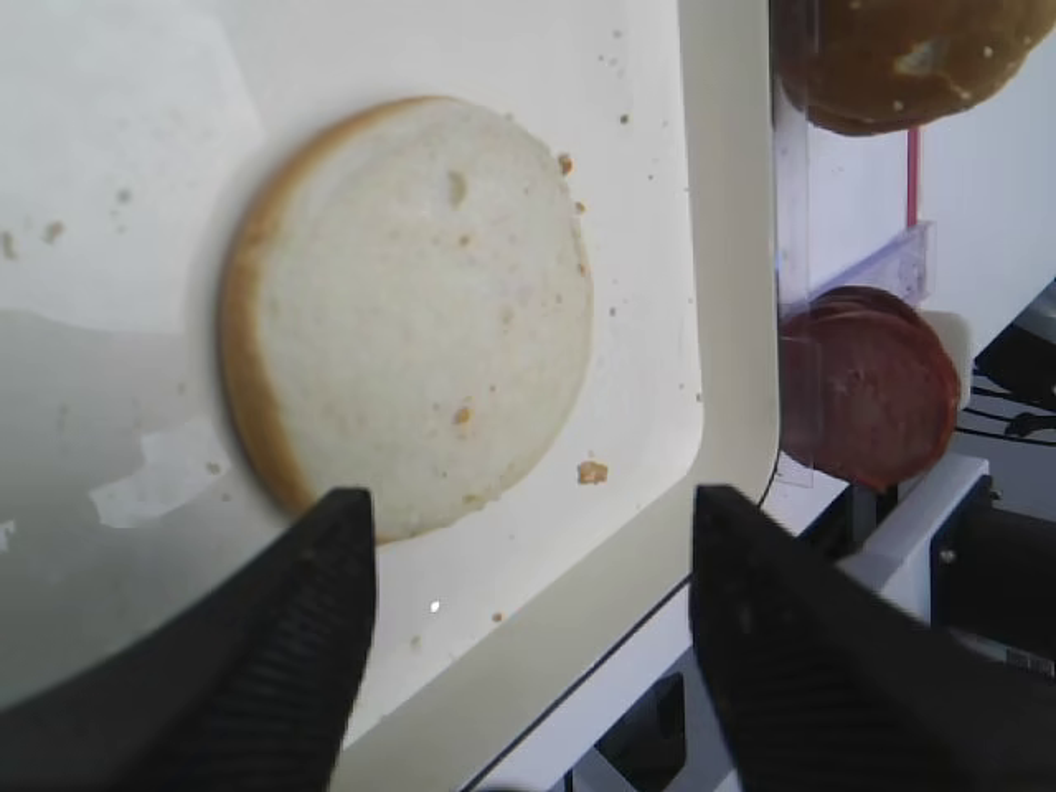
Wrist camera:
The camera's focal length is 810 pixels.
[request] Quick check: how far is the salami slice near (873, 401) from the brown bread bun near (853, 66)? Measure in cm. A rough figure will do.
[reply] 10 centimeters.
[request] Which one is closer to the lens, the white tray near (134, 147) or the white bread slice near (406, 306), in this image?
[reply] The white tray.
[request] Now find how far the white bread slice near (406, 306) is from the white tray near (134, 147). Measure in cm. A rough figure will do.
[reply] 5 centimeters.
